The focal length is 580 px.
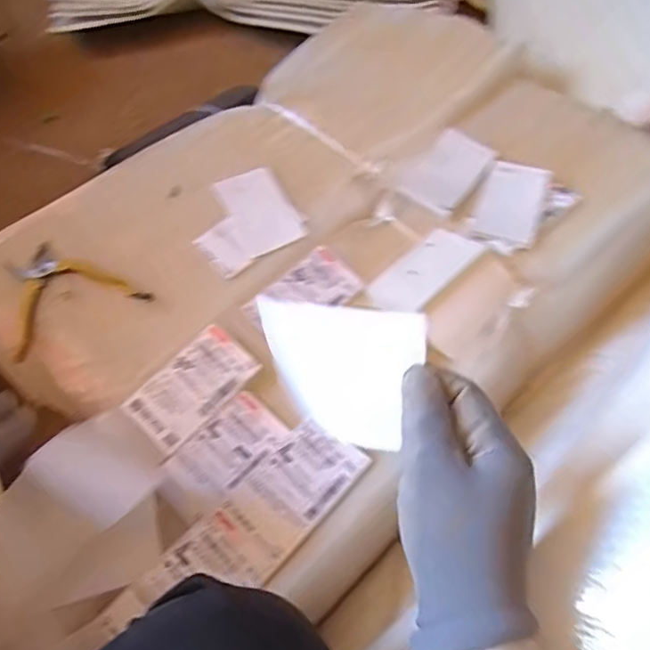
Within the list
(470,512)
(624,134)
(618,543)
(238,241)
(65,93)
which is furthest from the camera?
(65,93)

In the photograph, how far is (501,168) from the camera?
0.766m

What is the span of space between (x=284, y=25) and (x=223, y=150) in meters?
0.570

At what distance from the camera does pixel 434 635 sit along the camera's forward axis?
24.8 cm

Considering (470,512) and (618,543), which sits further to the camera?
(618,543)

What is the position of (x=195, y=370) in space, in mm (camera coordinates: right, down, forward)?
(-137, 49, 612)

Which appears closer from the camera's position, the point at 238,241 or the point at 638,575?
the point at 638,575

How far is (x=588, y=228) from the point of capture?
0.710 meters

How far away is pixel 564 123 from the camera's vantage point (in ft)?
2.646

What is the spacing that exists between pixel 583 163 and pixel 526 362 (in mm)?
287

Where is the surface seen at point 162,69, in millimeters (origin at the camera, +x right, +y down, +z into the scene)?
(-333, -524, 1181)

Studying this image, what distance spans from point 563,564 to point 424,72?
74.7 centimetres

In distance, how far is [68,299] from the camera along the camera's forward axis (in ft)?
2.182

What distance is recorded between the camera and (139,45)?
1.174 meters

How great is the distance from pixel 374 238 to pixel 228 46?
0.708m

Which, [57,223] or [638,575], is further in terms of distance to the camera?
[57,223]

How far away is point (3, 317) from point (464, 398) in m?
0.558

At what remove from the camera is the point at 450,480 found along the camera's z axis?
0.844 ft

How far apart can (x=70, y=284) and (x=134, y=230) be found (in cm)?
10.6

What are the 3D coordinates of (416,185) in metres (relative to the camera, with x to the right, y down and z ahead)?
(0.121, -0.184, 0.761)

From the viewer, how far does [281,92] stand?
857mm

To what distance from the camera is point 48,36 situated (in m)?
1.130

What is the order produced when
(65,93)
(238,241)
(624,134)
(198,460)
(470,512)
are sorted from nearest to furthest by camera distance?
(470,512) → (198,460) → (238,241) → (624,134) → (65,93)
